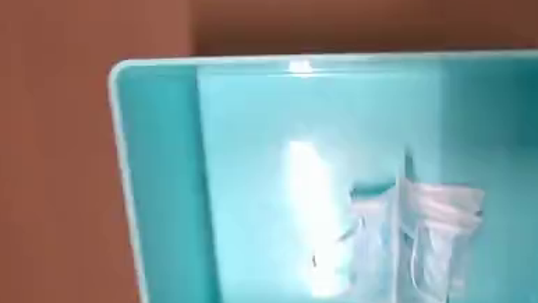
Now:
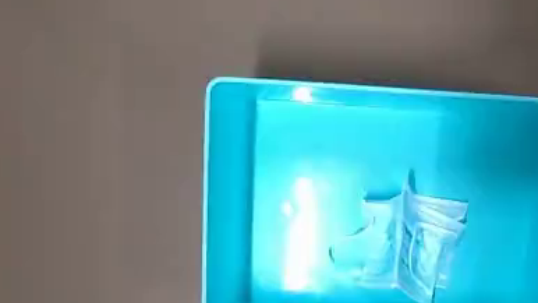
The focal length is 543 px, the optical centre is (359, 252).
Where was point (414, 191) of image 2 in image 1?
[414, 180]
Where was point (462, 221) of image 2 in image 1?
[477, 214]
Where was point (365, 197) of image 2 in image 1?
[351, 191]
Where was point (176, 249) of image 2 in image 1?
[126, 267]
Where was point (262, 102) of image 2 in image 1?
[206, 78]
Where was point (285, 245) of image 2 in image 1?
[257, 255]
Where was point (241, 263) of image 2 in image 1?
[205, 282]
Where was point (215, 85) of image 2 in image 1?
[122, 71]
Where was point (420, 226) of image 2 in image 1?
[424, 225]
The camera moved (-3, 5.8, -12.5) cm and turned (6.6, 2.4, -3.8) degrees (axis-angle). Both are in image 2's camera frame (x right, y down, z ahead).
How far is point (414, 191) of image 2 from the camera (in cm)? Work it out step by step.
In image 1: (414, 180)
Lens distortion: small
Corrected for the turn = (414, 180) rotated by (-6.6, -2.4, 3.8) degrees = (393, 246)
Shift in y = 246 − 191 = 55 px
Pixels from centre = 246 − 252 = -6 px
Depth = (focal length × move down − pixels from centre × move ahead) / shift = (543 × 5.8 − (-6) × (-12.5)) / 55 = (3149.4 − 75) / 55 = 3074.4 / 55 = 55.9 cm
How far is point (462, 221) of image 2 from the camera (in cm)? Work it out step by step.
In image 1: (477, 214)
Lens distortion: small
Corrected for the turn = (477, 214) rotated by (-6.6, -2.4, 3.8) degrees = (453, 284)
Shift in y = 284 − 221 = 63 px
Pixels from centre = 284 − 252 = 32 px
Depth = (focal length × move down − pixels from centre × move ahead) / shift = (543 × 5.8 − 32 × (-12.5)) / 63 = (3149.4 − (-400)) / 63 = 3549.4 / 63 = 56.3 cm
